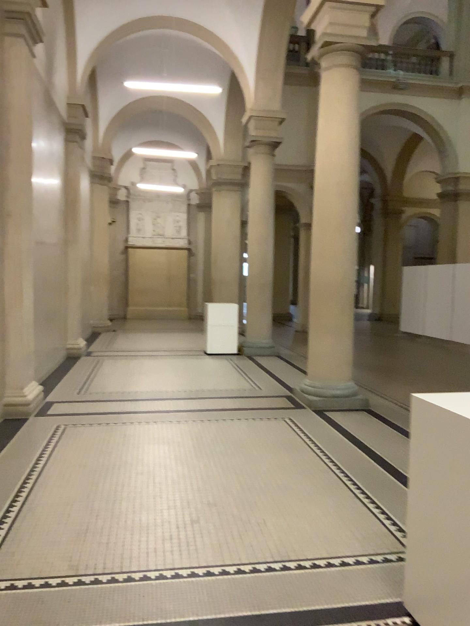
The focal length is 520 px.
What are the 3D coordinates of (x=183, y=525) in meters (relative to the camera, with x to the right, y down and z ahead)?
(-0.31, 1.28, 3.12)

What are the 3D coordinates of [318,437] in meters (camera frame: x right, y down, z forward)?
(0.76, 1.17, 4.85)

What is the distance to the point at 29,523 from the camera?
123 inches

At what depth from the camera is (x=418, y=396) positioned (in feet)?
7.50

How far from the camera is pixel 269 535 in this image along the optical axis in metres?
3.02

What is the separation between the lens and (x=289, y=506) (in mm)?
3422

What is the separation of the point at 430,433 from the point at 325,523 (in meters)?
1.35

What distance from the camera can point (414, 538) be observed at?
7.39 ft

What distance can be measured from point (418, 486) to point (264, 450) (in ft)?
7.83

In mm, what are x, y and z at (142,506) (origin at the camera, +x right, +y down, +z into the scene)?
(-606, 1259, 3379)

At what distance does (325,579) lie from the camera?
2596 mm

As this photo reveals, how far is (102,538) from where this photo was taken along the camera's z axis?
2.96 meters

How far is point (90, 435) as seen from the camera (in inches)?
189

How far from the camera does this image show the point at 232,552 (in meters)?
2.83
